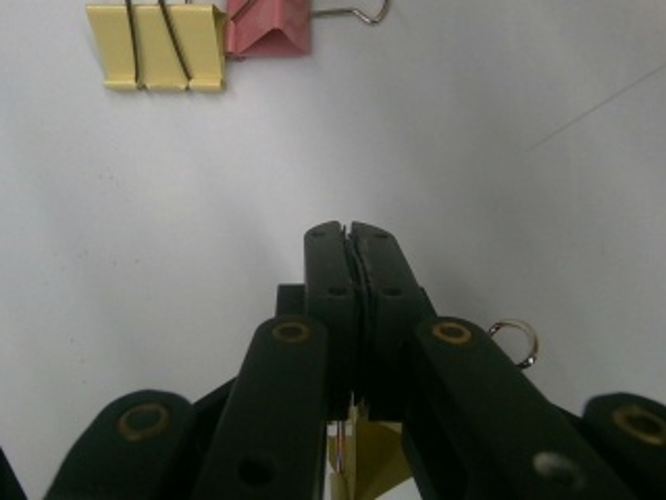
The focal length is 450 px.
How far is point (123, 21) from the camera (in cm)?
14.3
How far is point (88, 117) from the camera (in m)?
0.16
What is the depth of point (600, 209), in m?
0.15
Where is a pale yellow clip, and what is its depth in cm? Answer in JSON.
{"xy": [207, 65], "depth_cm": 15.0}
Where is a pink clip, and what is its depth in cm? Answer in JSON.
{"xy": [269, 23], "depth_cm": 14.2}
